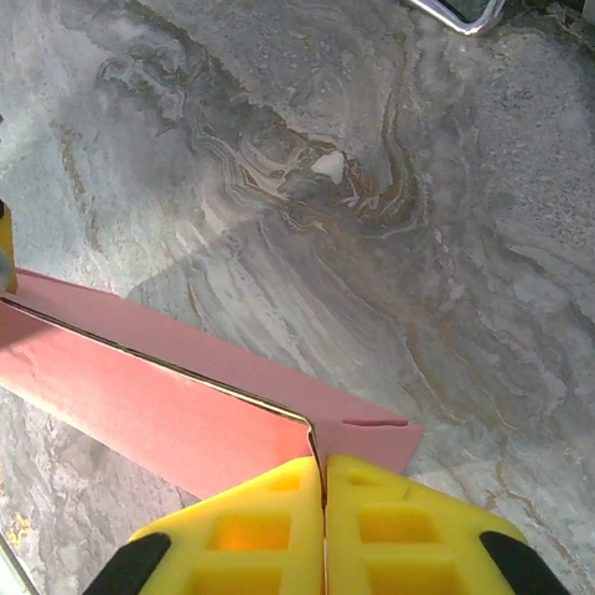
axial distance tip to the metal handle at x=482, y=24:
22.7 centimeters.
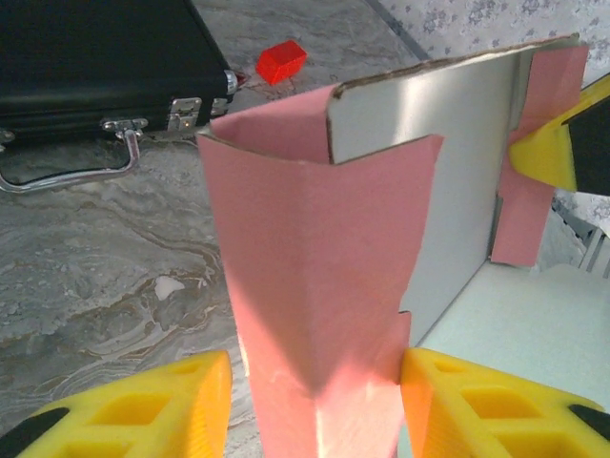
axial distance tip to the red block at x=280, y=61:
41.7 centimeters.
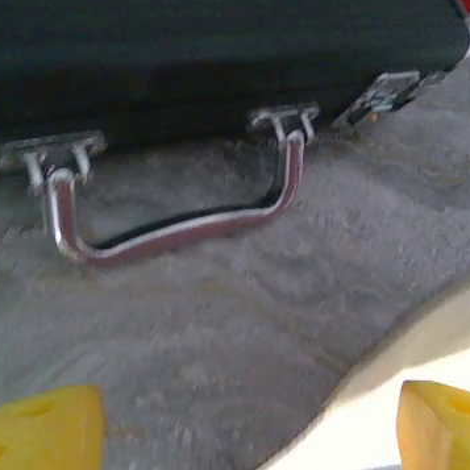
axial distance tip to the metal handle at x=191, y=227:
10.7 centimeters.
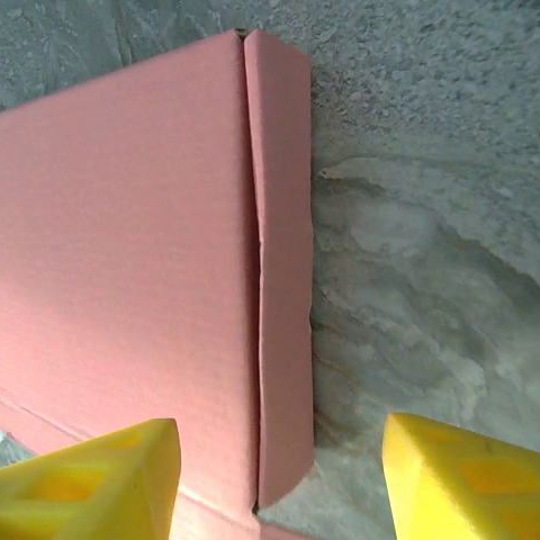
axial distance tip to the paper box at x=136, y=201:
6.3 centimeters.
